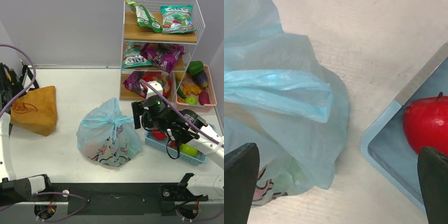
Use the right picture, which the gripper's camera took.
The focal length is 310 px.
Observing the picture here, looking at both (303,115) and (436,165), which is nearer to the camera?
(436,165)

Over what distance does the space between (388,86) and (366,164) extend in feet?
0.342

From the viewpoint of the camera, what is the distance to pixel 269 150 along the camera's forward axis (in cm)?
28.2

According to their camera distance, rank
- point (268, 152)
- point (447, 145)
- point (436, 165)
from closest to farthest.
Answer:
point (436, 165), point (268, 152), point (447, 145)

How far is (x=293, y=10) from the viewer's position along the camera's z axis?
1.343 feet

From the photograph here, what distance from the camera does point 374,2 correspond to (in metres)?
0.408

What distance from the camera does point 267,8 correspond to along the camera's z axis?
26.6 centimetres

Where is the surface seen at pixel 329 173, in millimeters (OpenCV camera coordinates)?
(-7, 65, 328)

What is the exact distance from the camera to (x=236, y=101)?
0.687ft

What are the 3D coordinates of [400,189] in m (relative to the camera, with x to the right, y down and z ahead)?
(0.066, 0.079, 0.317)

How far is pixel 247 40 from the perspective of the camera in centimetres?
24.0

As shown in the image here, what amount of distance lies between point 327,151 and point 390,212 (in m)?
0.146

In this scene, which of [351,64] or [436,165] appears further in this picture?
[351,64]

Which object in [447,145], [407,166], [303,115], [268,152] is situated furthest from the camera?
[407,166]

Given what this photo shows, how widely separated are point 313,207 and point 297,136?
0.168 m

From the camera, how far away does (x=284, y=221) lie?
15.79 inches

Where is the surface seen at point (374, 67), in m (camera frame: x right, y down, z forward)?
(0.051, -0.058, 0.405)

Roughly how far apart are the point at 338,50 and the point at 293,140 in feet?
0.583

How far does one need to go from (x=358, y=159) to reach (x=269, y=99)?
0.711 feet

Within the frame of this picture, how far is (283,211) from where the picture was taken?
402 mm

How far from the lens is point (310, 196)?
0.402 meters

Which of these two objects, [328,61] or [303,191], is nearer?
[303,191]

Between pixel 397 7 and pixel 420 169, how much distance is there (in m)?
0.314
